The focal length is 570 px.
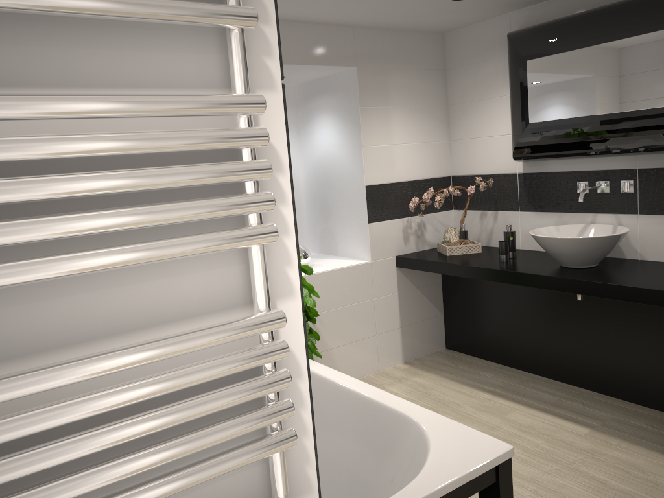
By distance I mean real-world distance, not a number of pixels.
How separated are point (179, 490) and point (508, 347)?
3.95 meters

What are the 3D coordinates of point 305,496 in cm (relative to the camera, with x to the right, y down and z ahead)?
(-3, 33, 72)

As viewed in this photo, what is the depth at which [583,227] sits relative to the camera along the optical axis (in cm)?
370

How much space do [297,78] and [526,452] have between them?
2.99 meters

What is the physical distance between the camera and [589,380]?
369cm

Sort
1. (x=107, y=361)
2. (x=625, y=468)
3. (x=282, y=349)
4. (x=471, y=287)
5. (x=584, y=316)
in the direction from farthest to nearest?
(x=471, y=287)
(x=584, y=316)
(x=625, y=468)
(x=282, y=349)
(x=107, y=361)

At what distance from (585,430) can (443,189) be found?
1.89m

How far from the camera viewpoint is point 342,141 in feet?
14.2

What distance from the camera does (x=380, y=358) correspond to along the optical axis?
433cm

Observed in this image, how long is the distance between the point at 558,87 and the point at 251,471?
11.2 ft

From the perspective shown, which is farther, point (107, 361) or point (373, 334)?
point (373, 334)

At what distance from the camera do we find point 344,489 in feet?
7.78

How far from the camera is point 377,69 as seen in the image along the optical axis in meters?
4.18

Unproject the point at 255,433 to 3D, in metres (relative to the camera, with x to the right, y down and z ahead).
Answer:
(-0.09, 0.24, 0.68)

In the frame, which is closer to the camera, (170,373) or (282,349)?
(170,373)

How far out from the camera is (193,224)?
2.04ft

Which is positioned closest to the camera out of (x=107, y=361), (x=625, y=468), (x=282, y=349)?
(x=107, y=361)

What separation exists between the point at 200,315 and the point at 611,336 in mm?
3494

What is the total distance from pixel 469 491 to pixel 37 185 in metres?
1.58

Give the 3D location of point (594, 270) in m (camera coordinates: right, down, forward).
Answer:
(1.52, 0.23, 3.34)

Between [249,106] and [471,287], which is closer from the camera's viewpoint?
[249,106]

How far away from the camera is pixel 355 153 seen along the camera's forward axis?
13.8 feet

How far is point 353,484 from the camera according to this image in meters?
2.32
